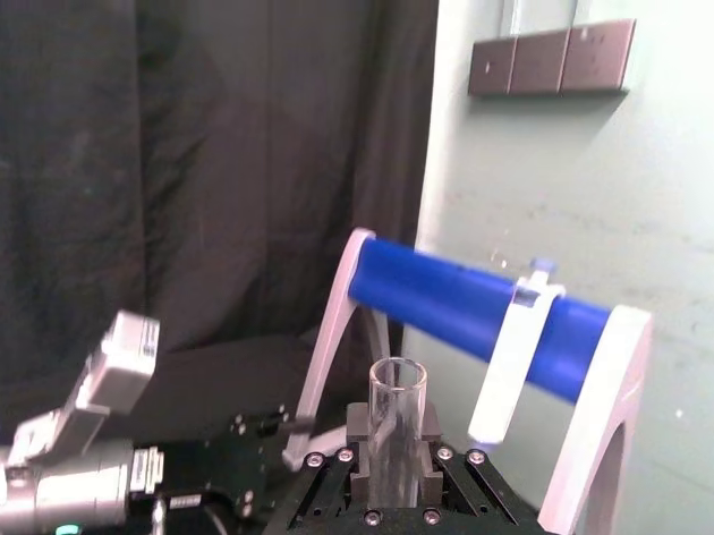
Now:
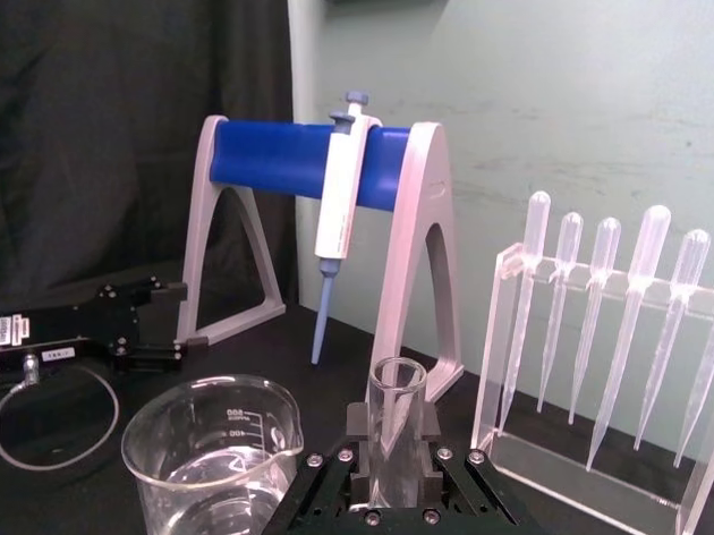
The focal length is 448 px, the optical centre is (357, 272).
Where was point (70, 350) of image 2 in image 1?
[197, 497]
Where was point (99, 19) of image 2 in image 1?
[258, 110]
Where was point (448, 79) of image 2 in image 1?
[603, 193]
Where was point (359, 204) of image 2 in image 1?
[528, 380]
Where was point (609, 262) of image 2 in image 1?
out of view
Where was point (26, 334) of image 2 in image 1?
[159, 477]
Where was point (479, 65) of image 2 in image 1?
[645, 184]
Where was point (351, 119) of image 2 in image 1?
[537, 294]
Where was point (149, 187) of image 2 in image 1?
[273, 263]
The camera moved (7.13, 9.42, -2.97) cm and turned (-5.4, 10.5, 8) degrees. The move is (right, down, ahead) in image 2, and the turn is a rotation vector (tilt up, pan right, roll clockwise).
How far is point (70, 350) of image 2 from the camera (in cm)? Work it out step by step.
Same point in image 1: (197, 497)
Lens distortion: small
Corrected for the turn = (197, 497) rotated by (5.4, -10.5, -8) degrees = (140, 488)
Parallax in y = 488 - 350 = 138 px
Pixels from centre = 488 - 272 = 216 px
Depth = (focal length · move down - pixels from centre · move ahead) / parallax = (448 · 9.42 - 216 · (-2.97)) / 138 = (4220.16 - (-641.52)) / 138 = 4861.68 / 138 = 35.2 cm
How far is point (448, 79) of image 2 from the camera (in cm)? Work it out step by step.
Same point in image 1: (603, 193)
Lens distortion: small
Corrected for the turn = (603, 193) rotated by (5.4, -10.5, -8) degrees = (494, 130)
Parallax in y = 130 - 79 = 51 px
Pixels from centre = 130 - 272 = -142 px
Depth = (focal length · move down - pixels from centre · move ahead) / parallax = (448 · 9.42 - (-142) · (-2.97)) / 51 = (4220.16 - 421.74) / 51 = 3798.42 / 51 = 74.5 cm
